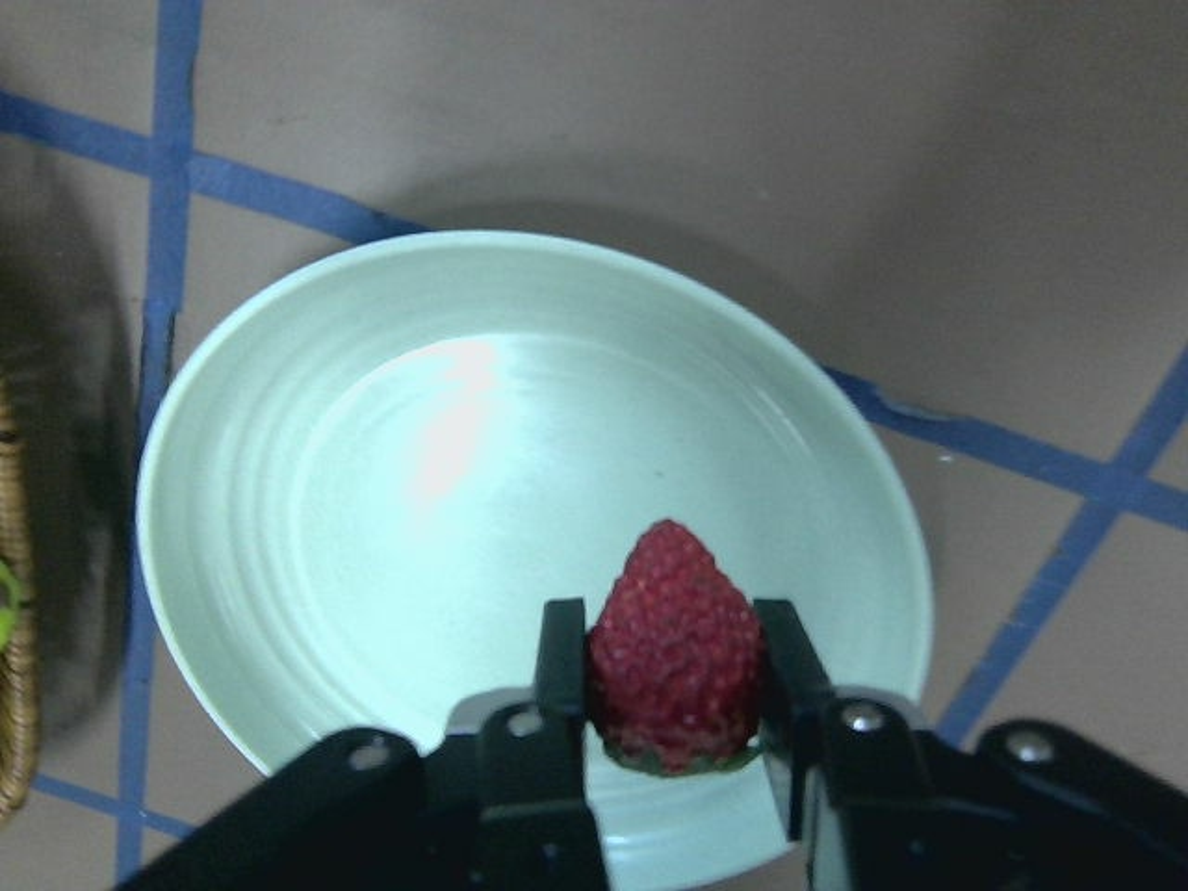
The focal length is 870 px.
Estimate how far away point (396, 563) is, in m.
0.24
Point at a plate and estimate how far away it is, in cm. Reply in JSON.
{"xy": [427, 440], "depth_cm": 21.8}
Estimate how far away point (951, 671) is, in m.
0.24
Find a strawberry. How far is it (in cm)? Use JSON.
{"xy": [674, 645], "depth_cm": 12.9}
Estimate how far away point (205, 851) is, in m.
0.09
